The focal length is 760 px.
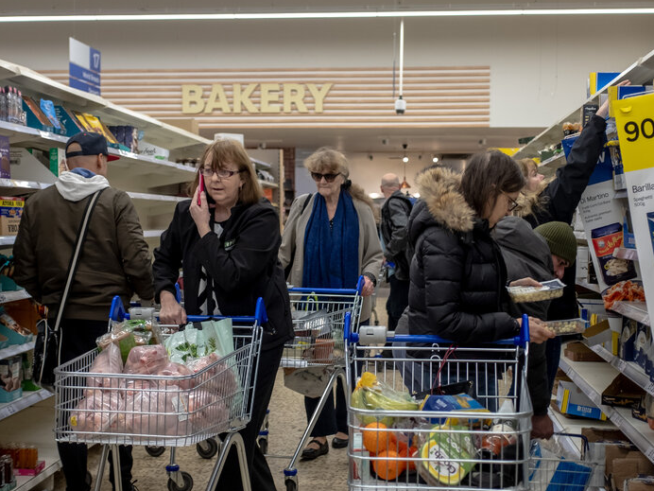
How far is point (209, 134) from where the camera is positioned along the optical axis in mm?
14160

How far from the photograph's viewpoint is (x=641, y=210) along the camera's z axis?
9.59 feet

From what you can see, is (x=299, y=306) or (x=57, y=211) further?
(x=299, y=306)

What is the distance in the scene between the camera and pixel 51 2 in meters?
13.4

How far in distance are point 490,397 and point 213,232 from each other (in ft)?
3.69

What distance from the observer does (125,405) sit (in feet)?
7.27

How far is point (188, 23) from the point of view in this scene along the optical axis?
43.6 ft

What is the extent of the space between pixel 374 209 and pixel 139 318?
265 centimetres

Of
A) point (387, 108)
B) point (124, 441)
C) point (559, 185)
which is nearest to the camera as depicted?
point (124, 441)

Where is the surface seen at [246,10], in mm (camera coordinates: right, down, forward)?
(-1189, -3449, 11245)

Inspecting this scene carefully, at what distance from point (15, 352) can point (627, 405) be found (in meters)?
3.05

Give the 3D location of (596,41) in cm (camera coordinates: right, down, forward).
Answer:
(449, -340, 1265)

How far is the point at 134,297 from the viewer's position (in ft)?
20.8

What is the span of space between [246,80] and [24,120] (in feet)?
31.3

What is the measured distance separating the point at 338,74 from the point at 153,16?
3349 millimetres

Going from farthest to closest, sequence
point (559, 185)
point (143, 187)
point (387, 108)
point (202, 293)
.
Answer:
point (387, 108), point (143, 187), point (559, 185), point (202, 293)

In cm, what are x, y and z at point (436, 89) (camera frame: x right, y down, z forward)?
(185, -265, 1295)

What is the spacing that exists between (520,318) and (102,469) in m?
1.71

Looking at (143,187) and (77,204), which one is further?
(143,187)

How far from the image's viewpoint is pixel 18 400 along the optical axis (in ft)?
12.8

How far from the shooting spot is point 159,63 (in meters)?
13.4

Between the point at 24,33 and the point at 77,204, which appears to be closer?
the point at 77,204

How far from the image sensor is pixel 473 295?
2530 mm
